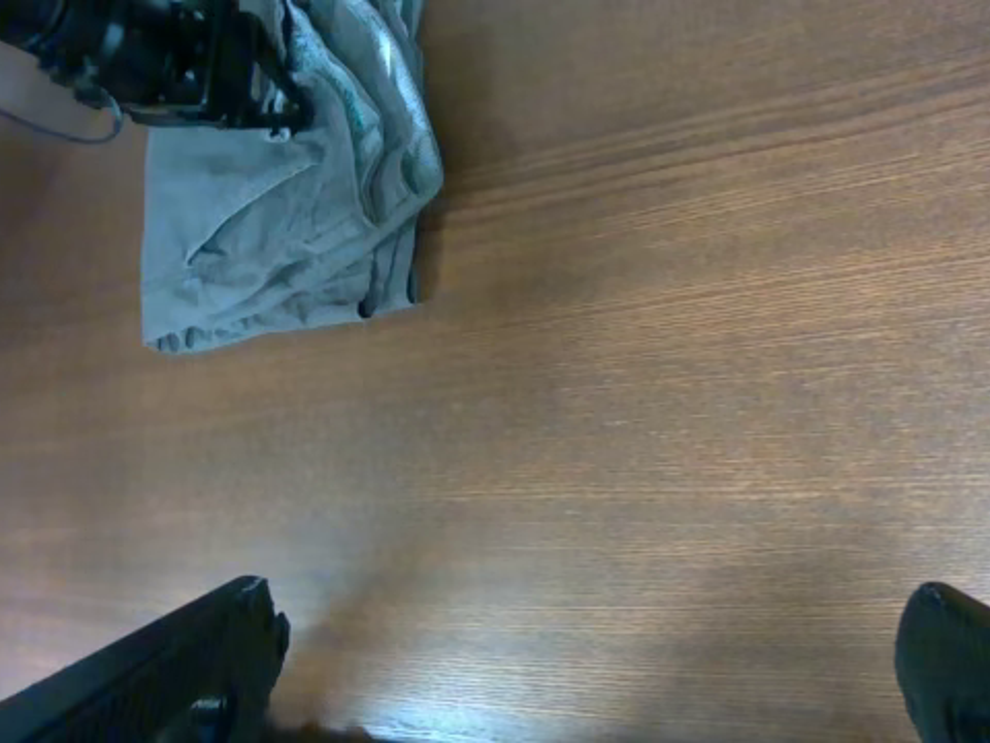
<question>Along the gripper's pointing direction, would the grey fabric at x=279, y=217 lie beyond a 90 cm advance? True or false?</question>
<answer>False.</answer>
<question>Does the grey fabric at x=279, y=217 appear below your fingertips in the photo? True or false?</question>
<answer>False.</answer>
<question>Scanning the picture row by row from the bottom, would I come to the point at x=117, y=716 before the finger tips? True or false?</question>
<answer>True.</answer>
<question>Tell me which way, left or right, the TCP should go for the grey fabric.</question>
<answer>left</answer>
